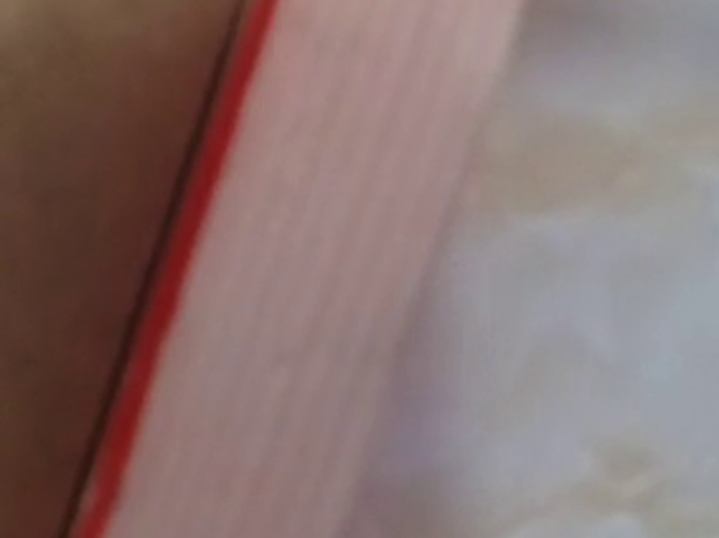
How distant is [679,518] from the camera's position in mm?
117

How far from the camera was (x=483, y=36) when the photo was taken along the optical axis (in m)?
0.10

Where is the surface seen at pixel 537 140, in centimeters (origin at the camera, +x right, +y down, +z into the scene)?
(1.5, -1.1, 10.8)

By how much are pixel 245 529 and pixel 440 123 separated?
3.4 centimetres

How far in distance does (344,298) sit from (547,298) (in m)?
0.02

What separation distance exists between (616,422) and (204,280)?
0.131 feet

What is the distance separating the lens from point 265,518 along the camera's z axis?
0.319ft

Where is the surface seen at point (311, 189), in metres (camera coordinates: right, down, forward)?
(-0.004, -0.006, 0.098)

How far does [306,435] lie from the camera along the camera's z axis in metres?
0.10

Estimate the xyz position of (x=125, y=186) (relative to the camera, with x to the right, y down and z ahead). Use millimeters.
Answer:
(-19, -7, 105)

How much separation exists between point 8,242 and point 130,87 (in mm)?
16

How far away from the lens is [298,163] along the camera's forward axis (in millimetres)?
98

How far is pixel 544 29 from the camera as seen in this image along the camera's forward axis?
0.11m

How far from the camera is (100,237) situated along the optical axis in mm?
105

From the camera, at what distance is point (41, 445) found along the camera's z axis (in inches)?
4.11

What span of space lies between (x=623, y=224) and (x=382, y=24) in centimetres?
2.9

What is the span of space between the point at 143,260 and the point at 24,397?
15 millimetres

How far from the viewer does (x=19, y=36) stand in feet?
0.34
